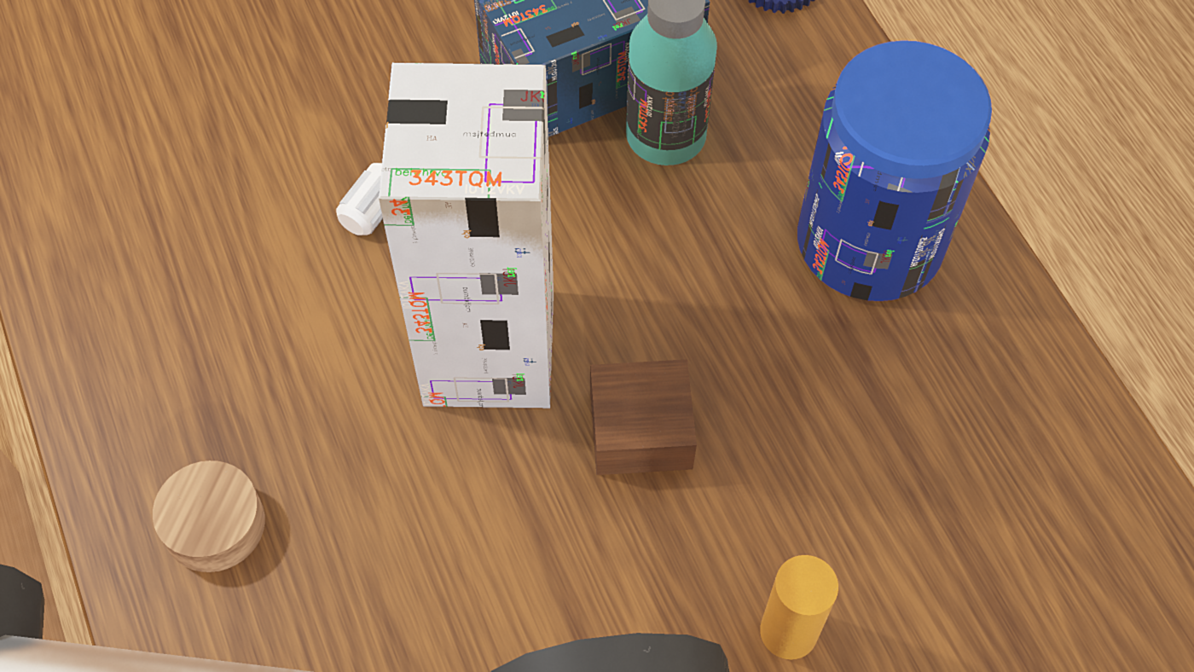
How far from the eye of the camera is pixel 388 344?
32.27 inches

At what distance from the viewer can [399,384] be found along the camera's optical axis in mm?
808

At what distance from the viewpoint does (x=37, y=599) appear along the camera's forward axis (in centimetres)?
45.5

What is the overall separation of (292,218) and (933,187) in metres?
0.362

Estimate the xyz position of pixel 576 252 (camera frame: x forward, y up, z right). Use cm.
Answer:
(84.9, 4.8, -1.1)

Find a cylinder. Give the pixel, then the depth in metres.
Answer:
(209,516), 0.747 metres

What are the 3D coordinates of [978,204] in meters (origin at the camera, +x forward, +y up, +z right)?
(0.867, 0.076, 0.221)

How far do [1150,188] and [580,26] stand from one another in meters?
1.309

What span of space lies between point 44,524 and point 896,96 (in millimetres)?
1277

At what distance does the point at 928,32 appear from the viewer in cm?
205.4

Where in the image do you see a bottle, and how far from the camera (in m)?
(670, 82), 0.811 m

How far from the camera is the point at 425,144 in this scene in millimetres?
641

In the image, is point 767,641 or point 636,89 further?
point 636,89

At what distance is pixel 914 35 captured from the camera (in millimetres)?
2052

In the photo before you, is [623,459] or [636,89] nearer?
[623,459]

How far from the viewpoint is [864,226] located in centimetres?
77.0

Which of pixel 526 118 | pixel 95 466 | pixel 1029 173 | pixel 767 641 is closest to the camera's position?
pixel 526 118

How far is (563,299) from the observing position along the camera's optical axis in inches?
32.85

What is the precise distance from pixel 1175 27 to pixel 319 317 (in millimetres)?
1612
